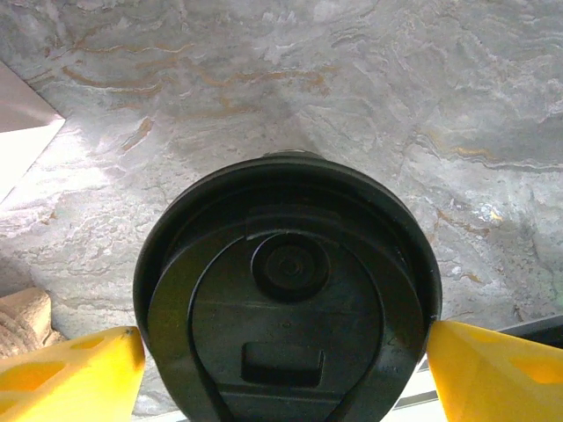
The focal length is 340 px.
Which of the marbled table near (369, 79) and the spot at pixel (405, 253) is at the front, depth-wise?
The spot at pixel (405, 253).
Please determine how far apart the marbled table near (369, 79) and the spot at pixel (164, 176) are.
Around 12.6 centimeters.
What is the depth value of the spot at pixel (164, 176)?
Around 20.0 centimeters.
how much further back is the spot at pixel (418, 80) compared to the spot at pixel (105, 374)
Around 10.3 centimeters.
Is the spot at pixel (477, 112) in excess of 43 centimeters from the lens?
No.
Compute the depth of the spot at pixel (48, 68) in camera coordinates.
Around 18.2 centimeters.
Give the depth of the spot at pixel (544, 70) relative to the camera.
Around 17.5 centimeters.
